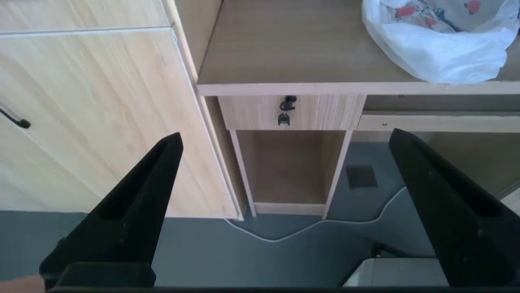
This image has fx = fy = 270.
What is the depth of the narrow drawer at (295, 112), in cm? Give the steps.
Physical size ≈ 29.4 cm
Edges: (223, 113), (361, 112)
Size in the image = √((361 − 223)² + (113 − 112)²) = 138 px
Distance from the camera = focal length × physical size ÷ size in the image = 270 × 29.4 ÷ 138 = 57.5 cm
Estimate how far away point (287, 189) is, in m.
1.010
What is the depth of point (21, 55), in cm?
45.5
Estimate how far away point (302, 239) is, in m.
1.017
